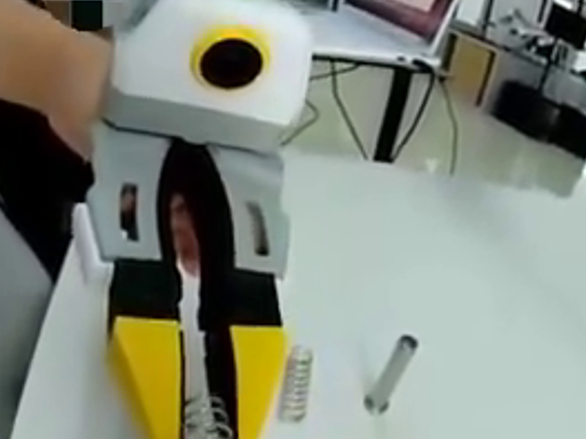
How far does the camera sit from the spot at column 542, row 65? Roughly 418.6 centimetres from the viewpoint.
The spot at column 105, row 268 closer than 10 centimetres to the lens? no
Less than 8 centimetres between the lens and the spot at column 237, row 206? no
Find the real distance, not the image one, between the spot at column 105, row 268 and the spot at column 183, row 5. That's roughly 9.5 centimetres.
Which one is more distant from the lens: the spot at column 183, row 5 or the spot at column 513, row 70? It's the spot at column 513, row 70.
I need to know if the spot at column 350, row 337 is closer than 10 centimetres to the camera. no
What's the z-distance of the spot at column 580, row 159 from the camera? 430.2 centimetres from the camera.
